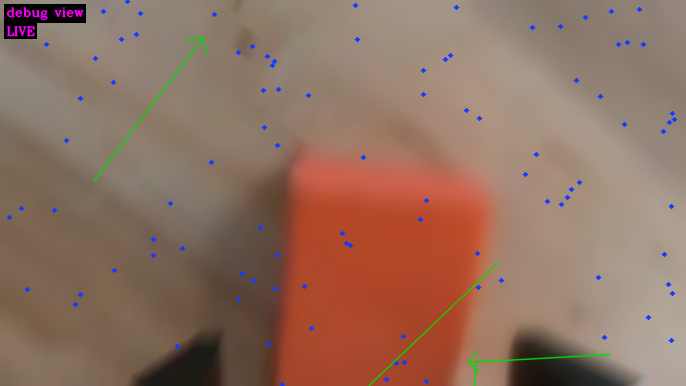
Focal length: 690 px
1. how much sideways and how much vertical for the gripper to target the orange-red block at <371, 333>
left 1 millimeter, up 7 millimeters
